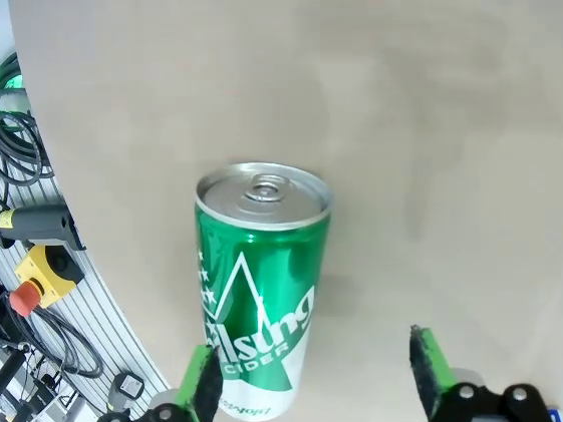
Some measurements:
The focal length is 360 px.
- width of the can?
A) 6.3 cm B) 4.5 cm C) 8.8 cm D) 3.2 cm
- B) 4.5 cm
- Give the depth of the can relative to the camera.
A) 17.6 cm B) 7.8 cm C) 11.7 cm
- C) 11.7 cm
